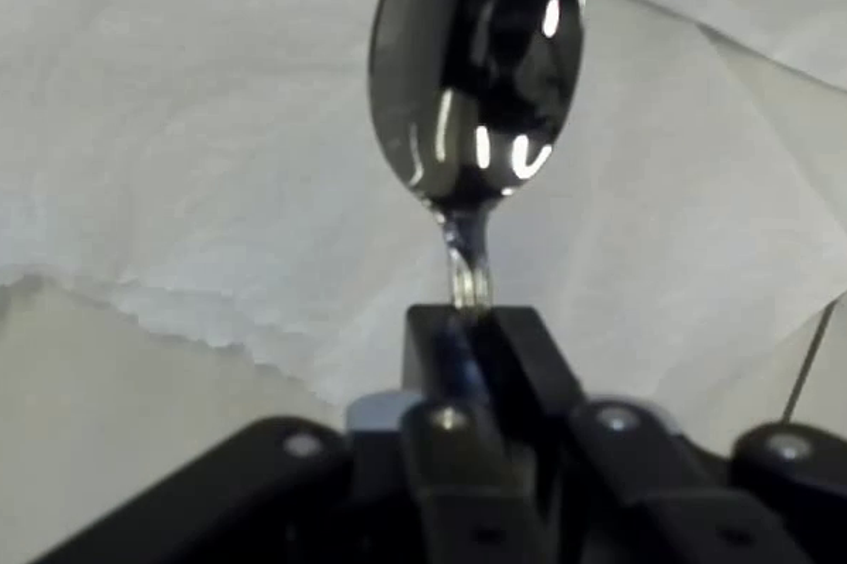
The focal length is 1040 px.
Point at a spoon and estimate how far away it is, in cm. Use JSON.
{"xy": [480, 30], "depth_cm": 15.9}
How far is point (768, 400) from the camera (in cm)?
29.7
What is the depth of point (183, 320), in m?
0.245
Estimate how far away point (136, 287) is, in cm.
24.0
